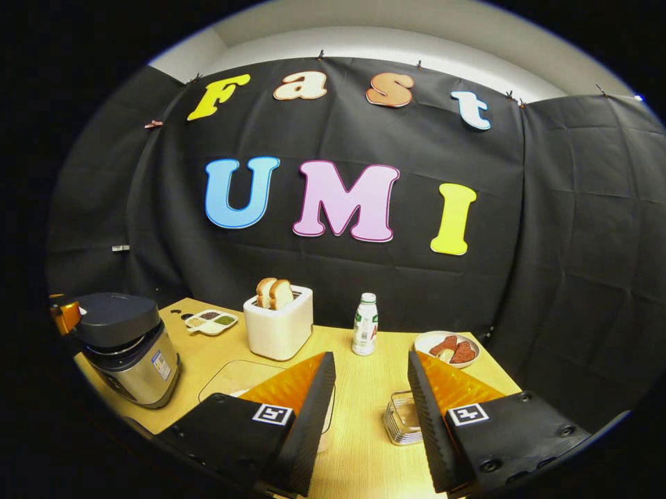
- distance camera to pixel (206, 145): 78 cm
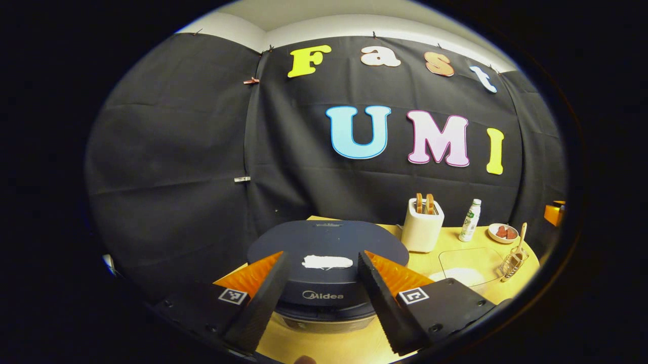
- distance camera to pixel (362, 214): 84 cm
